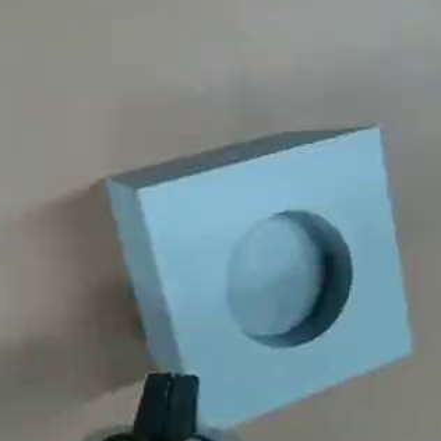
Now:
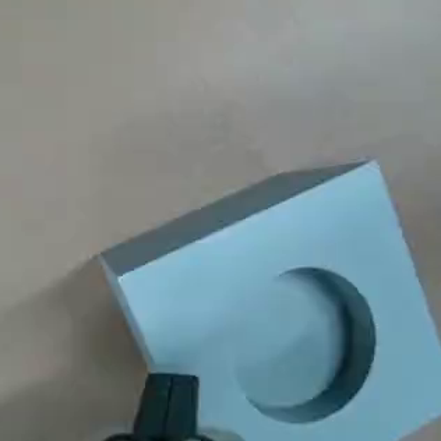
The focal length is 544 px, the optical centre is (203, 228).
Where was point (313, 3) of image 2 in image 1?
out of view
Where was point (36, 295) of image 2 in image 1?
[43, 209]
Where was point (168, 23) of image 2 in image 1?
out of view
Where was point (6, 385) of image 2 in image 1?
[4, 288]
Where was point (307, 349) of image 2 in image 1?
[289, 285]
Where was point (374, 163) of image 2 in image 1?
[375, 128]
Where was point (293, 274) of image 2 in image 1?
[287, 214]
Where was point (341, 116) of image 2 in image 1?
[345, 86]
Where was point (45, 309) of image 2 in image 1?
[49, 223]
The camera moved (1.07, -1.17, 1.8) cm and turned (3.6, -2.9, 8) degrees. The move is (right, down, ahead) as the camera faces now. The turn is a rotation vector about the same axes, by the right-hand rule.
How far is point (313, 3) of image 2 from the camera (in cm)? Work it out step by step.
In image 1: out of view, so can't triangulate
Depth: about 23.9 cm
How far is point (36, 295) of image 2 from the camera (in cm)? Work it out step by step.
In image 1: (43, 209)
Lens distortion: small
Without the rotation = (43, 209) rotated by (-3.6, 2.9, -8) degrees = (74, 263)
Shift in x = 74 - 36 = 38 px
Pixels from centre = 74 - 203 = -129 px
Depth = (focal length * move right - pixels from centre * move ahead) / shift = (544 * 1.07 - (-129) * 1.8) / 38 = (582.08 - (-232.2)) / 38 = 814.28 / 38 = 21.4 cm
